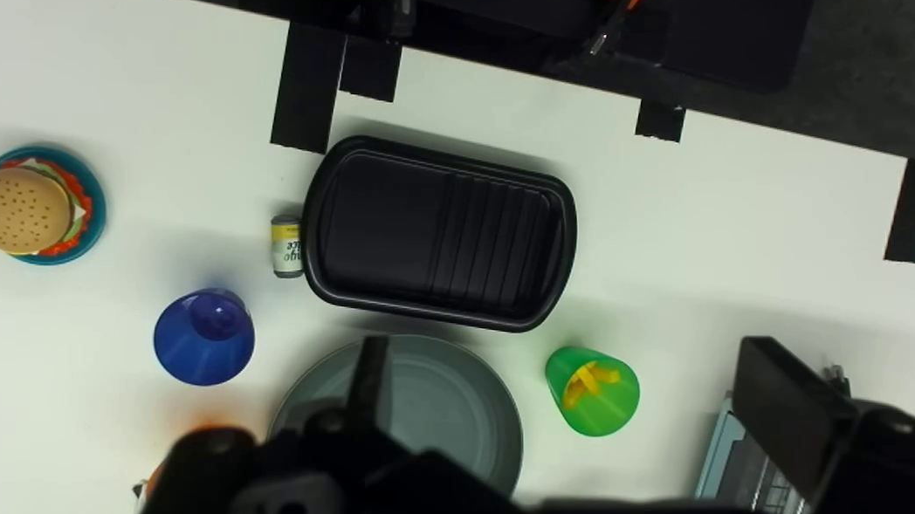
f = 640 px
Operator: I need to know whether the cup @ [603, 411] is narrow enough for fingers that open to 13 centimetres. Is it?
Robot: Yes
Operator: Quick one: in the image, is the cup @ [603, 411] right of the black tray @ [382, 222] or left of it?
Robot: Right
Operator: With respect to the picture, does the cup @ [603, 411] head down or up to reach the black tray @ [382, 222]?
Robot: Up
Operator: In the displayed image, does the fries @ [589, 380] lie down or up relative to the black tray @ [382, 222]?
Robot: Down
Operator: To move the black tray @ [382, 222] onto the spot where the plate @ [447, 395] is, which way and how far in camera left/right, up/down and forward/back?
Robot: Right: 6.2 centimetres, then down: 17.3 centimetres, then forward: 3.9 centimetres
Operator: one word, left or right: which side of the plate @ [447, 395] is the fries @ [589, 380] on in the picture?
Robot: Right
